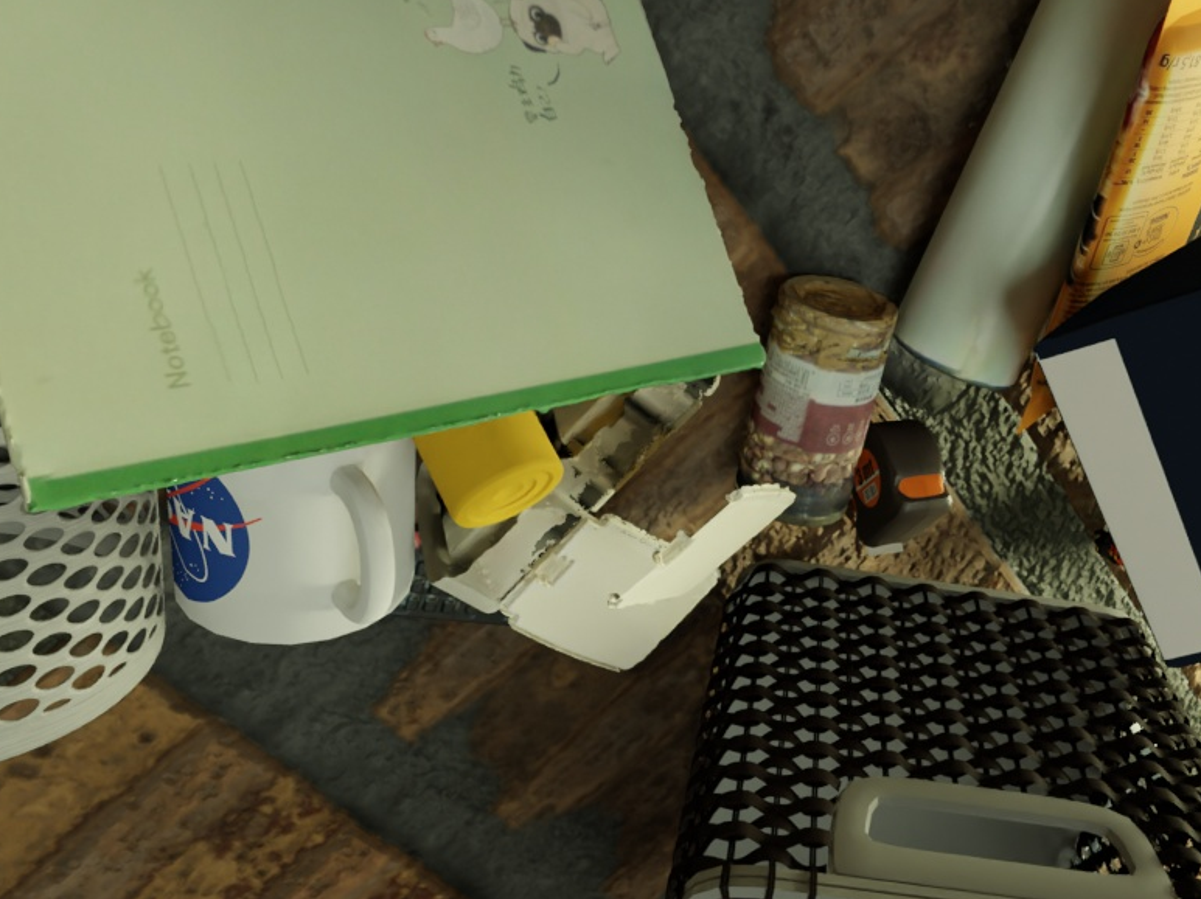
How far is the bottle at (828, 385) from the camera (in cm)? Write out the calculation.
Edge pixels: (844, 279), (787, 522)
Actual size ≈ 11.7 cm
Size in the image = sqrt((844 - 787)^2 + (522 - 279)^2) = 250 px
Focal length ≈ 1430 px
Depth = focal length * actual size / size in the image = 1430 * 11.7 / 250 = 66.9 cm
